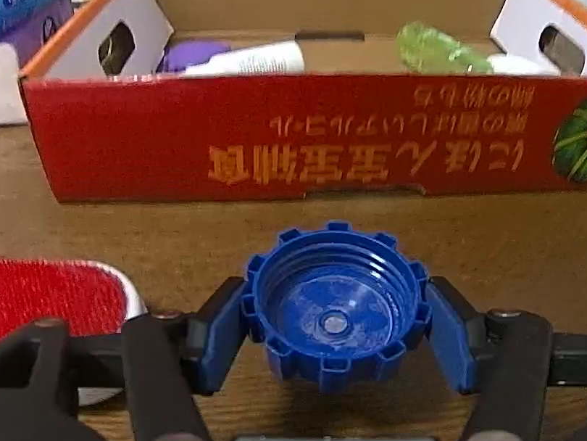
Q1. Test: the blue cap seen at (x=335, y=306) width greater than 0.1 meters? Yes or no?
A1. No.

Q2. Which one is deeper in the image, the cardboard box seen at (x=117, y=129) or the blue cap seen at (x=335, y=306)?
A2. As for the blue cap seen at (x=335, y=306) and the cardboard box seen at (x=117, y=129), the farther away is the cardboard box.

